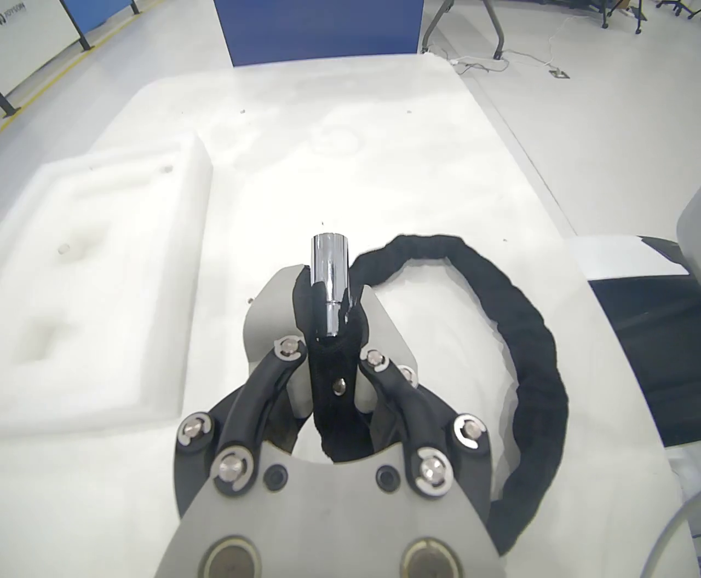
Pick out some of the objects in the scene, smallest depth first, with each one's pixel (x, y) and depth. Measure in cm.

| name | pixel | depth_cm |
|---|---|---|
| white foam tray | [100, 253] | 22.5 |
| blue panel | [255, 31] | 49.8 |

